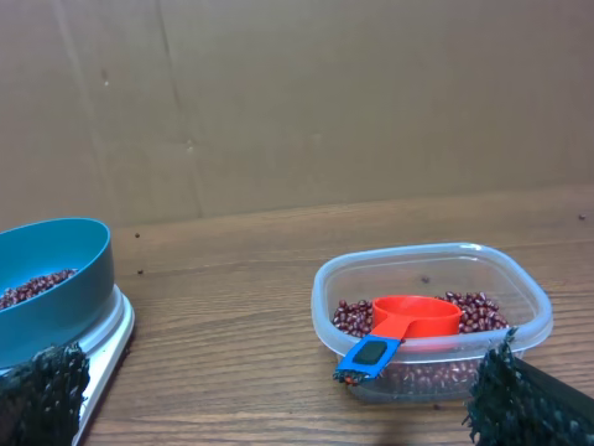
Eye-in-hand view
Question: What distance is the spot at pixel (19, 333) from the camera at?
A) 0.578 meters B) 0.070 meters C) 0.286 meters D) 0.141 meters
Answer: C

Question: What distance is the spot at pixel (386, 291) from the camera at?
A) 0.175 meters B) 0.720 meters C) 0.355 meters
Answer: C

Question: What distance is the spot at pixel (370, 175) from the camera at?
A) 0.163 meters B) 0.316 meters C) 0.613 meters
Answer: C

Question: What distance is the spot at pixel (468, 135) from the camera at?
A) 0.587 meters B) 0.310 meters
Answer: A

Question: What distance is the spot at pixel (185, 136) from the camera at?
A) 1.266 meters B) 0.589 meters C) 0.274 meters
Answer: B

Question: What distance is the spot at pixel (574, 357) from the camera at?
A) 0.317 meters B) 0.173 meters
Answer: A

